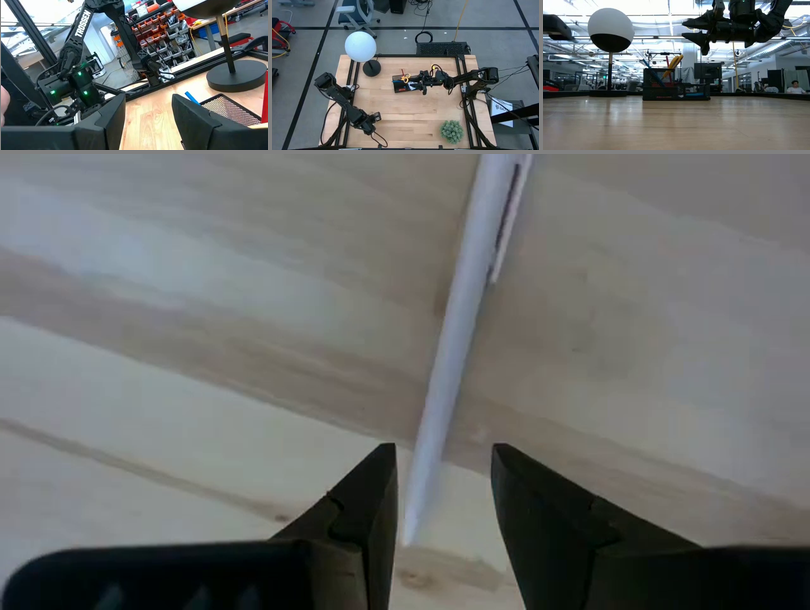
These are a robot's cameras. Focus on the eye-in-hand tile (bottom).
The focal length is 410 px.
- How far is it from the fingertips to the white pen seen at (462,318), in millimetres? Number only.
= 44
